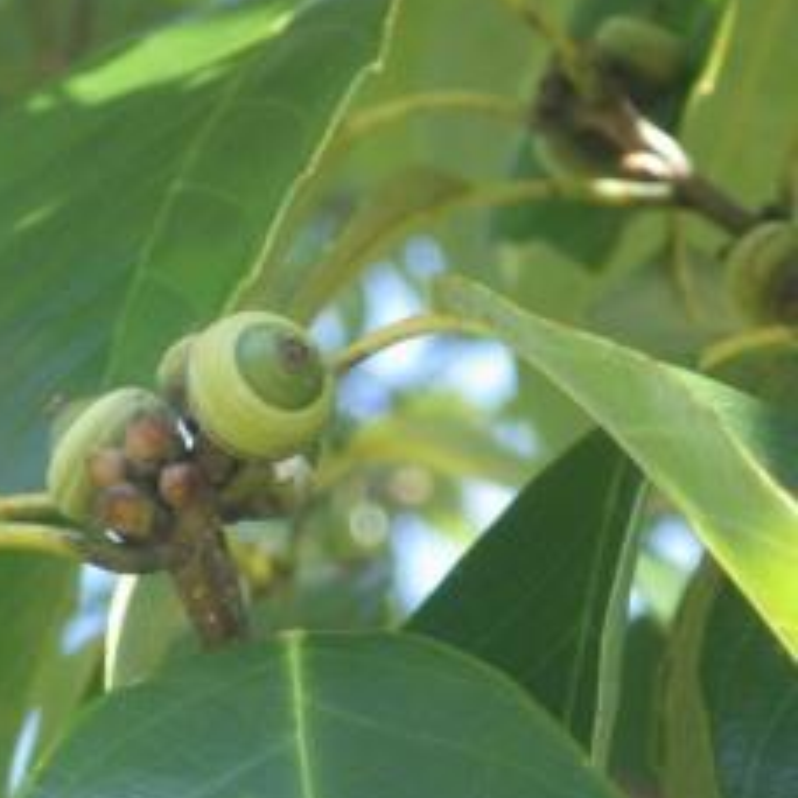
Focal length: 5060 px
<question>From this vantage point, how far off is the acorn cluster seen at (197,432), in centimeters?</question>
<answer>33 cm</answer>
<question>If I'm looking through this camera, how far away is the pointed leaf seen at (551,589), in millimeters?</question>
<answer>358 mm</answer>
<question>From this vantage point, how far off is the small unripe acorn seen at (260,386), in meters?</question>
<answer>0.32 m</answer>
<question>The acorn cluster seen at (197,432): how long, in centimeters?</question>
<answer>2 cm</answer>
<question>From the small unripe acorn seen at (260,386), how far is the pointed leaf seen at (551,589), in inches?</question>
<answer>2 in</answer>
